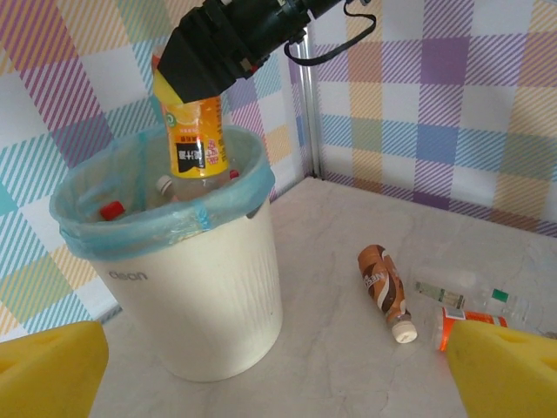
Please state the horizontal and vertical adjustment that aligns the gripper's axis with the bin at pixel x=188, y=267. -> 9.0 cm to the left, 14.1 cm down
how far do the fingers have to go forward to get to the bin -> 23.0 cm
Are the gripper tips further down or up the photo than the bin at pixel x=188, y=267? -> down
